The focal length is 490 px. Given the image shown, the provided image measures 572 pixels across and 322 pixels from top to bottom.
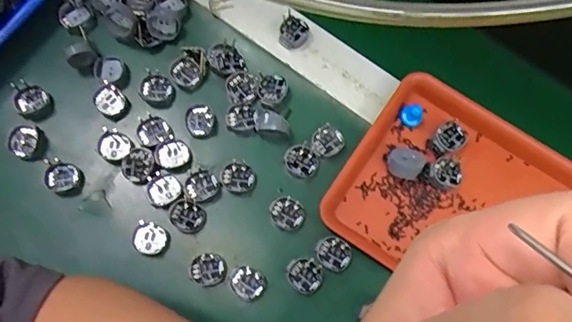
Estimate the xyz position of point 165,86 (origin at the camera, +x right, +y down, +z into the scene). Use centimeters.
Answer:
(-10.7, -6.6, 43.7)

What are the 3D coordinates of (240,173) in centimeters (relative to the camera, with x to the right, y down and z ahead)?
(-3.8, 1.0, 41.2)

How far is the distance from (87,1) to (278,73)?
19.0cm

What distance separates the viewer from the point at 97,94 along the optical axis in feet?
1.41

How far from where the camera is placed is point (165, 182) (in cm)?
41.7

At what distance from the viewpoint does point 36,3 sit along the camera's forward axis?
452mm

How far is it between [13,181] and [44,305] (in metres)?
0.19

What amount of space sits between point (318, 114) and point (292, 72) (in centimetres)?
5.1

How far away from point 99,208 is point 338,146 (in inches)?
8.27

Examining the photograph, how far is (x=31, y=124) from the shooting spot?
432mm

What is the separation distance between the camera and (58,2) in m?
0.46

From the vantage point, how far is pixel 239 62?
0.44 m

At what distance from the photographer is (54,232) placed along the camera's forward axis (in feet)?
1.42

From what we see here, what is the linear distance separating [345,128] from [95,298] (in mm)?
240

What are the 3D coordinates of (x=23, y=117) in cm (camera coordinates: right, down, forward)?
(-23.0, -3.8, 43.3)

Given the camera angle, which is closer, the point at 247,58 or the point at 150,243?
the point at 150,243

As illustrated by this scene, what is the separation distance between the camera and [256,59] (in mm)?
450

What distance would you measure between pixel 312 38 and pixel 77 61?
0.21 metres

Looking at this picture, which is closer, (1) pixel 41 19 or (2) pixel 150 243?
(2) pixel 150 243

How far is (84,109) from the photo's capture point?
44.3 cm
